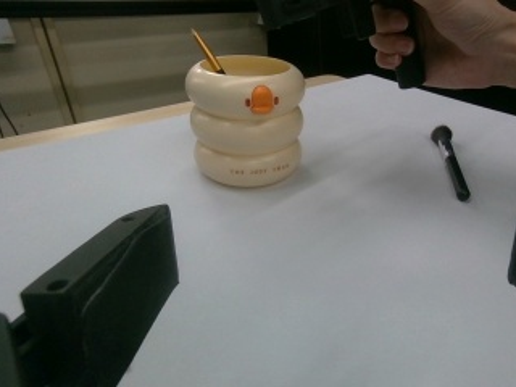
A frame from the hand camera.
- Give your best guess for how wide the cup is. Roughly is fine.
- 96 mm.
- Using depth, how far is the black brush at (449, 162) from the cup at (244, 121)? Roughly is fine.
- 220 mm.
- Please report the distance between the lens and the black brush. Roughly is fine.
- 368 mm.
